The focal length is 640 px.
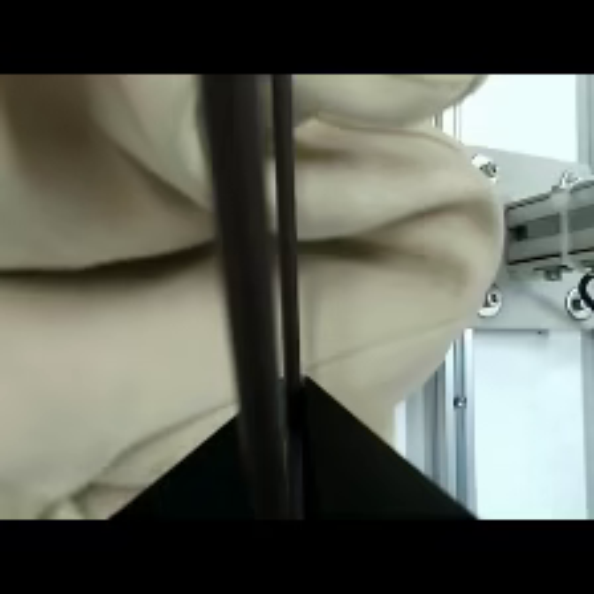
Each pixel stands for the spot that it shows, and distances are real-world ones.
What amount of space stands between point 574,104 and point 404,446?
239 mm

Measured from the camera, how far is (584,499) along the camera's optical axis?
1.266 feet

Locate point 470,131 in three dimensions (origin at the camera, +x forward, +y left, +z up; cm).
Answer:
(36.3, -11.0, 10.0)

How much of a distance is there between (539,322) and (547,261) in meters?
0.05

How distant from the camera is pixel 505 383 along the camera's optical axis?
0.37 metres

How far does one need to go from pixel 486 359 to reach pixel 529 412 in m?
0.04

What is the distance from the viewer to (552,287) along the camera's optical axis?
372 millimetres

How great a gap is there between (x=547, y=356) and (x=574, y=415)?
0.135ft

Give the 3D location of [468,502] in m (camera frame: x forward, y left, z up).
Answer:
(0.348, -0.104, -0.107)

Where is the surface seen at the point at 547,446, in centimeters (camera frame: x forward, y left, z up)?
(37.7, -16.0, -8.3)

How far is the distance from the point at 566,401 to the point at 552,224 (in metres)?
0.12

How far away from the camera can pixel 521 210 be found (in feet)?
1.15

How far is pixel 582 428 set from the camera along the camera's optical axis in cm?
38.8

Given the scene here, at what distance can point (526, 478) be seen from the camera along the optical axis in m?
0.37

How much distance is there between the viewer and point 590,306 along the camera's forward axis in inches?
14.40

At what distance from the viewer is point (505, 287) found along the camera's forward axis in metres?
0.36

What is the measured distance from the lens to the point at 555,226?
32.5cm

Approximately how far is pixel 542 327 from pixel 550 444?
7.1 cm
